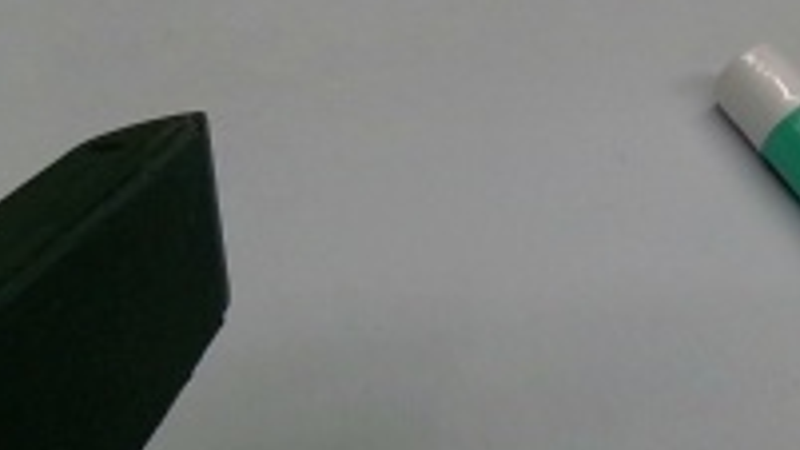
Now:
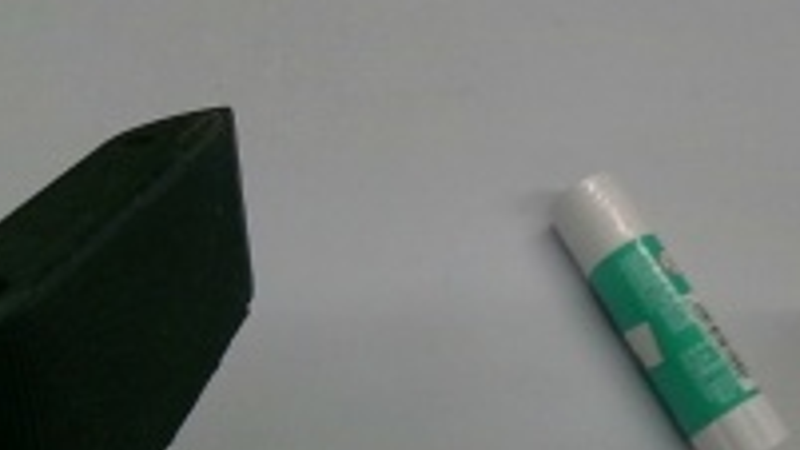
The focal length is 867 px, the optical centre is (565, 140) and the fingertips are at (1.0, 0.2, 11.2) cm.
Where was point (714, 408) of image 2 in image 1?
out of view
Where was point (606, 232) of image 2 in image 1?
[773, 102]
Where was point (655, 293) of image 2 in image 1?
out of view
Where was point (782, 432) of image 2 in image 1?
out of view
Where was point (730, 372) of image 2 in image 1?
out of view
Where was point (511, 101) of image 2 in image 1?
out of view
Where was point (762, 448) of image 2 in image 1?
out of view
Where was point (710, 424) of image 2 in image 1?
out of view
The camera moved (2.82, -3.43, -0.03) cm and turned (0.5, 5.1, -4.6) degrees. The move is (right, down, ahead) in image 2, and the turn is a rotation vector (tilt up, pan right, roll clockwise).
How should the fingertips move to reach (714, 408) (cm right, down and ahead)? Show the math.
In image 1: out of view, so can't triangulate
Depth ≈ 24.1 cm
Right of the camera = (x - centre x) · depth / focal length = (714 - 565) · 24.1 / 867 = 4.1 cm
Down from the camera = (y - centre y) · depth / focal length = (408 - 140) · 24.1 / 867 = 7.4 cm
Offset = (right, down, depth) - fingertips = (4.1, 7.4, 24.1) - (1.0, 0.2, 11.2) = (3.1, 7.2, 12.9) cm
Between the fingers? no
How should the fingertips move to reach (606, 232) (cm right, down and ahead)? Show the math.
In image 1: (773, 102)
Lens distortion: small
Without the rotation = (773, 102) rotated by (-0.5, -5.1, 4.6) degrees = (695, 124)
Shift in y = 124 - 232 = -108 px
Pixels from centre = 124 - 140 = -16 px
Depth = (focal length · move down - pixels from centre · move ahead) / shift = (867 · (-3.43) - (-16) · (-0.03)) / (-108) = (-2973.81 - 0.48) / (-108) = -2974.29 / (-108) = 27.5 cm
Right of the camera = (x - centre x) · depth / focal length = (606 - 565) · 27.5 / 867 = 1.3 cm
Down from the camera = (y - centre y) · depth / focal length = (232 - 140) · 27.5 / 867 = 2.9 cm
Offset = (right, down, depth) - fingertips = (1.3, 2.9, 27.5) - (1.0, 0.2, 11.2) = (0.3, 2.7, 16.3) cm
Between the fingers? no
